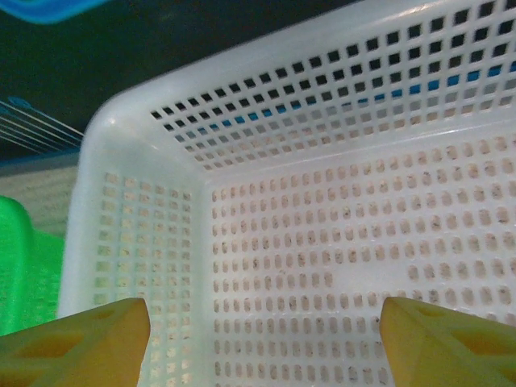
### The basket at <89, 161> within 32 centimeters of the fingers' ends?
yes

